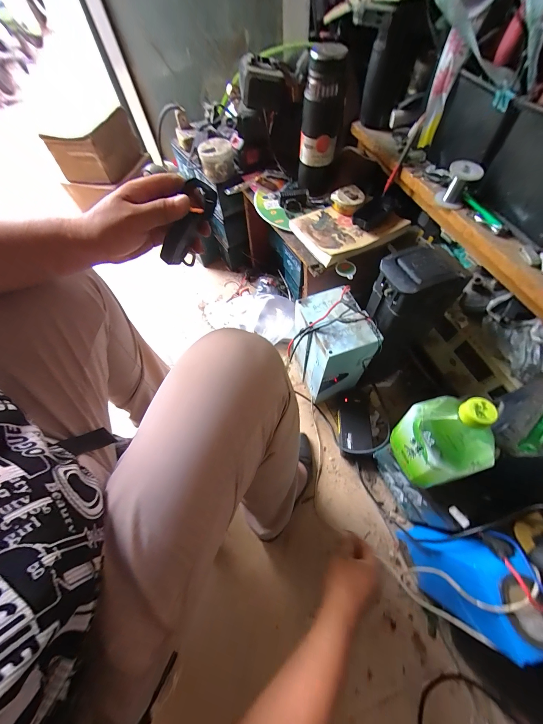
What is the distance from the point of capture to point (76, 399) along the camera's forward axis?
0.369m

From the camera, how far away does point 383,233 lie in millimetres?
565

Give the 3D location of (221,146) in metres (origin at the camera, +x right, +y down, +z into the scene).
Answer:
(-0.124, -0.536, 0.646)

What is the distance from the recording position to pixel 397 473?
0.487 m

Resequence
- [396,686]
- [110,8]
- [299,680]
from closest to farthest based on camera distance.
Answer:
[299,680] < [396,686] < [110,8]

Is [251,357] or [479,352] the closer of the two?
[251,357]

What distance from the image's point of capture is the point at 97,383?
0.395 meters

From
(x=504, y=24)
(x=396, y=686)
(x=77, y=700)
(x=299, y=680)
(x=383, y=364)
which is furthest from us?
(x=383, y=364)

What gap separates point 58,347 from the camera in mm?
352

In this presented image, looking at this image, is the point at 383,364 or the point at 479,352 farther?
the point at 383,364

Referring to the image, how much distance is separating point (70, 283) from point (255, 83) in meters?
0.576

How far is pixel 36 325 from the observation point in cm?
33.6

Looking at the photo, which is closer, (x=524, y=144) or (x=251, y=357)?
(x=251, y=357)

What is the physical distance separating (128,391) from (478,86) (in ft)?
2.609

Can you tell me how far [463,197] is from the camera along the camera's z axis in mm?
460

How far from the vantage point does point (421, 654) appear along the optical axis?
481mm

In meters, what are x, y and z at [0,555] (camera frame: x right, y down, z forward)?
(-0.151, 0.108, 0.145)

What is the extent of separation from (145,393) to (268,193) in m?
0.564

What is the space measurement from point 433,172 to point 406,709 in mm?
975

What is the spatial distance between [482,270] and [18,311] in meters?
0.741

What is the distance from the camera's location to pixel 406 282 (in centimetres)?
39.5

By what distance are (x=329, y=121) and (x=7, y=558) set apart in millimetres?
765

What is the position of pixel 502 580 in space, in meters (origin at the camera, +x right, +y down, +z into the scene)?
(0.281, 0.265, 0.314)
